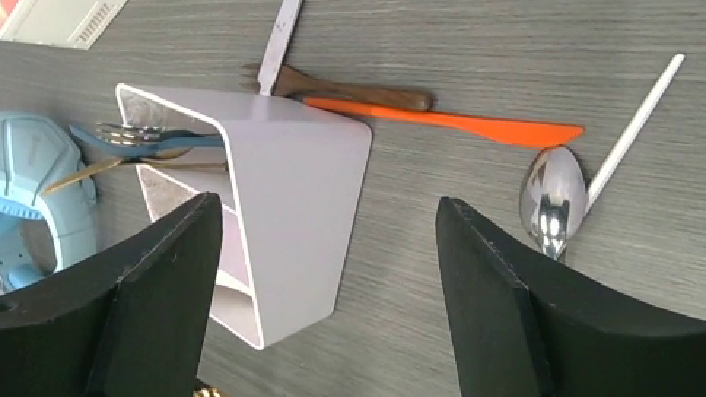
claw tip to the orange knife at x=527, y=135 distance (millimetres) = 200
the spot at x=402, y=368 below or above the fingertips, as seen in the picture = below
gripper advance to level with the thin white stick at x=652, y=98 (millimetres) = 111
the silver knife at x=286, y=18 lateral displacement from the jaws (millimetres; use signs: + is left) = +35
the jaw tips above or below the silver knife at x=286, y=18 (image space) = below
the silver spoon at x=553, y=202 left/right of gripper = right
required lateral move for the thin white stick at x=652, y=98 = right
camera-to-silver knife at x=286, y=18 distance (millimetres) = 417
